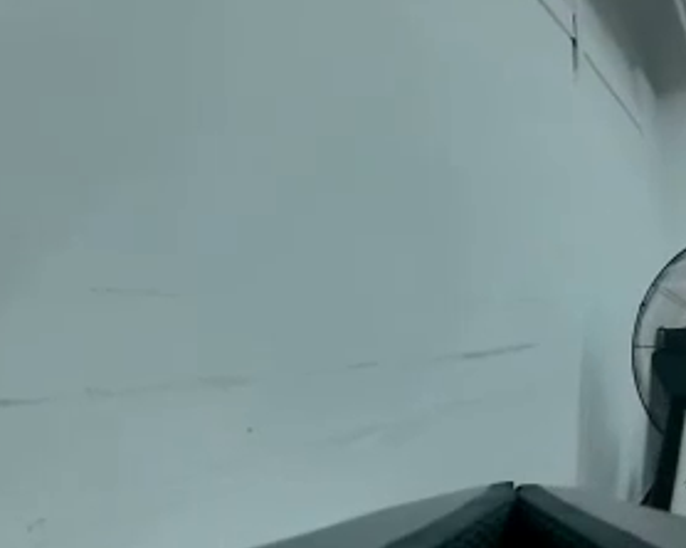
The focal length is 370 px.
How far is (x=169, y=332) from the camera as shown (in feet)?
1.545

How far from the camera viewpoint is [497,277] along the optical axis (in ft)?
2.553

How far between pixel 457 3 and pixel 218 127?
63.4 centimetres

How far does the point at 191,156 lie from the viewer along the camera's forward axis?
49.3 centimetres

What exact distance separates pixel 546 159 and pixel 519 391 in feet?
2.145

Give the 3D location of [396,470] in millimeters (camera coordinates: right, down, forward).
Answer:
(72, 341, 612)

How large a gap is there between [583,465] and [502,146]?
1.061m

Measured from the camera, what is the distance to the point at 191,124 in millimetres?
493

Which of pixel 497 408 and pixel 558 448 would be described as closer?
pixel 497 408

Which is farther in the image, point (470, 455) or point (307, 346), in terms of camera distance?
point (470, 455)

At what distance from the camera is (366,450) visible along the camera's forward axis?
587 mm

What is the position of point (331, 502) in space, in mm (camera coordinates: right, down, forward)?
(-40, 348, 548)

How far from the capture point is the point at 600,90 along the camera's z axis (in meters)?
1.192

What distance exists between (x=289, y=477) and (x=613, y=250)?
4.323ft

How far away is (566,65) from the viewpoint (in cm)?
102.6

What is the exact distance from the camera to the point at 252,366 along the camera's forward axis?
1.696 feet

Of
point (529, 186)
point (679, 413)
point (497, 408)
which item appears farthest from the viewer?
point (529, 186)

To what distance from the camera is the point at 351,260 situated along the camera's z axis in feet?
1.974

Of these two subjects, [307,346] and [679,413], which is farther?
[307,346]

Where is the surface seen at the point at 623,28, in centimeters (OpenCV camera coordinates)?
(140.6, -147.2, 148.5)

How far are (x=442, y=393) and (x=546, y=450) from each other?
46.6 centimetres

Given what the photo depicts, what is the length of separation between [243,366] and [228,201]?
0.691ft

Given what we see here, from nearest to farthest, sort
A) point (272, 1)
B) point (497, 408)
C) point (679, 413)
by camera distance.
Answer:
point (679, 413) < point (272, 1) < point (497, 408)
